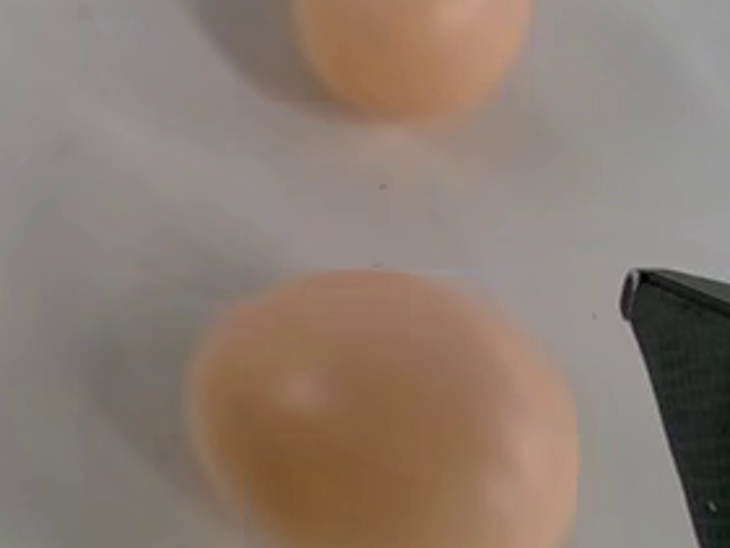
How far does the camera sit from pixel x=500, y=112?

17.7 cm, roughly.

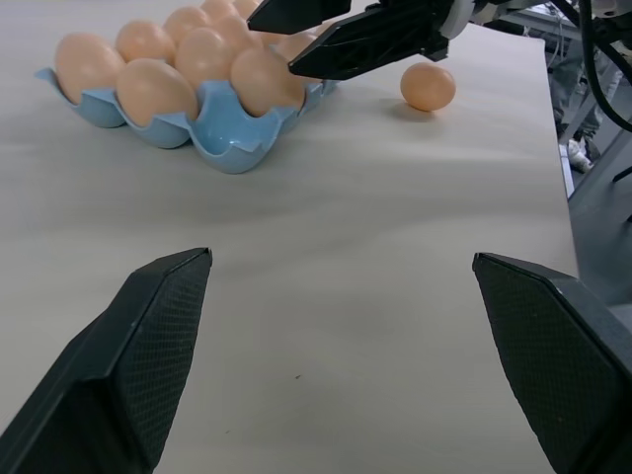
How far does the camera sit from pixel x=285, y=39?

22.1 cm, roughly.

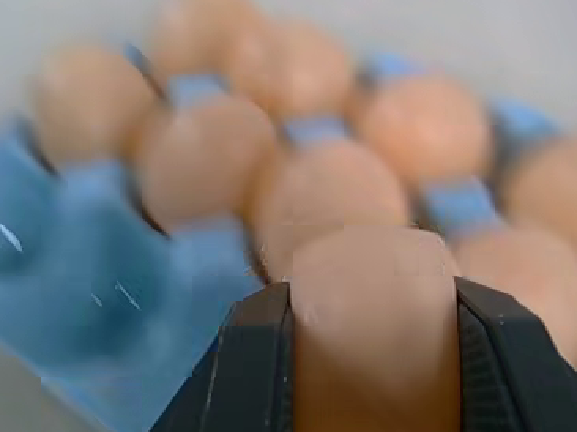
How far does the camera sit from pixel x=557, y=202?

15.5 cm, roughly.

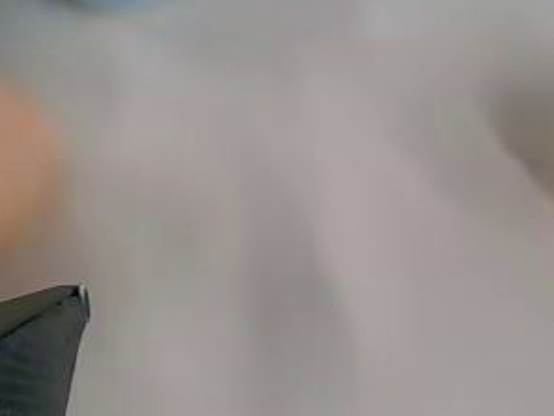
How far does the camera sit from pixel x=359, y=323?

17.2 cm, roughly.

